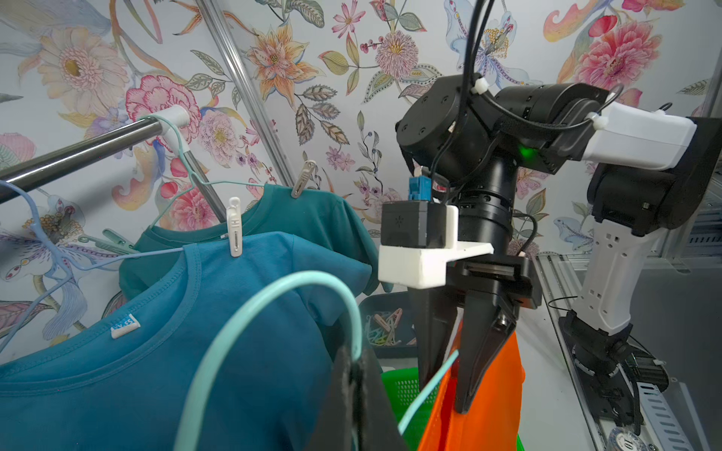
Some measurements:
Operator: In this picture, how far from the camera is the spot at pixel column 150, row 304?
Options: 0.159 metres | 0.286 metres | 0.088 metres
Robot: 0.286 metres
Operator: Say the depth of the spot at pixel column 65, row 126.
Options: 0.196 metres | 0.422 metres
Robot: 0.422 metres
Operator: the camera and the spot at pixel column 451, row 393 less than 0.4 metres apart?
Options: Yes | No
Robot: Yes
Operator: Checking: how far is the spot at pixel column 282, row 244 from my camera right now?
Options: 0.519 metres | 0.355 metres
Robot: 0.355 metres
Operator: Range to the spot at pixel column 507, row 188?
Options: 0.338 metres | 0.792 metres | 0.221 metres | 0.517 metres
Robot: 0.221 metres
